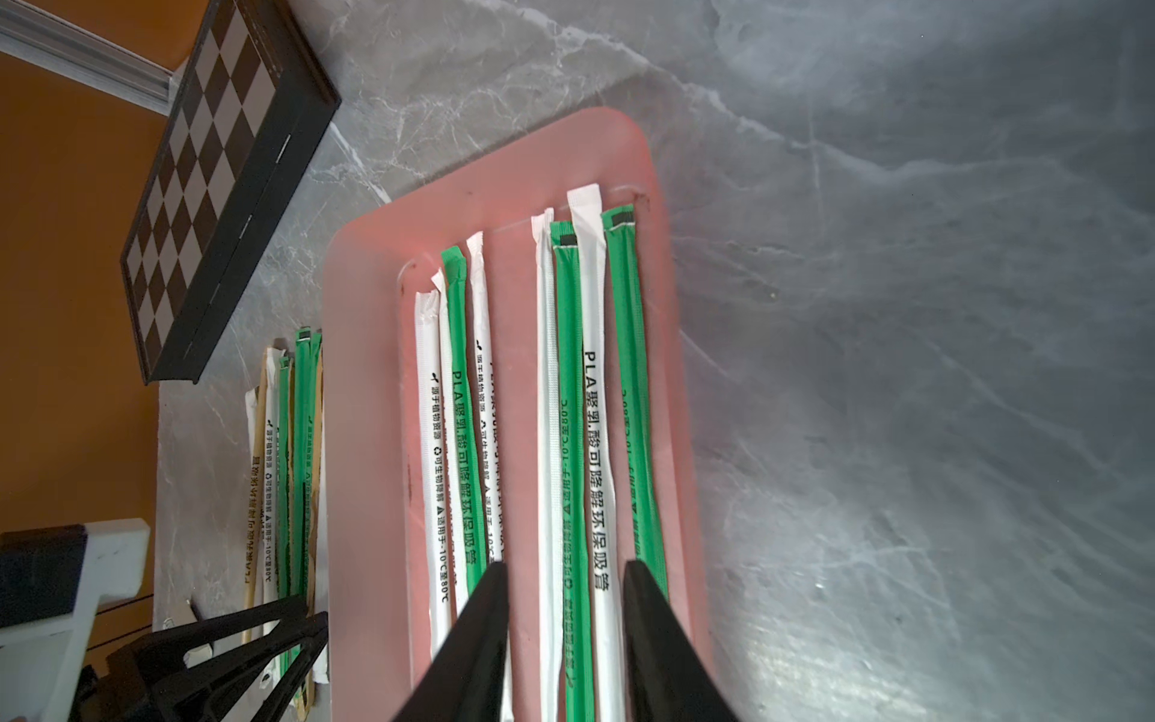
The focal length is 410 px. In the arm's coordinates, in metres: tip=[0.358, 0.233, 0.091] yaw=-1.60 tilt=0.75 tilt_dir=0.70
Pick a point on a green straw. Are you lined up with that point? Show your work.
Green straw: at (571, 372)
Where the gripper would land if it went straight down: (668, 505)
Error right in the picture ~ -0.040 m
Error up in the picture ~ 0.049 m
Picture right, in the arm's axes = (cos(yaw), sin(yaw)) = (cos(-1.60), sin(-1.60)) = (-0.029, -1.000)
Picture up, in the arm's axes = (-sin(yaw), cos(yaw)) = (1.000, -0.029)
Move = error right * picture right + error up * picture up = -0.040 * (-0.029, -1.000) + 0.049 * (1.000, -0.029) = (0.050, 0.039) m
Target = tip + move = (0.358, 0.233) + (0.050, 0.039) = (0.408, 0.272) m
Distance to move = sqrt(0.050**2 + 0.039**2) = 0.063 m
Lined up (within 0.02 m)? 0.063 >= 0.02, so no
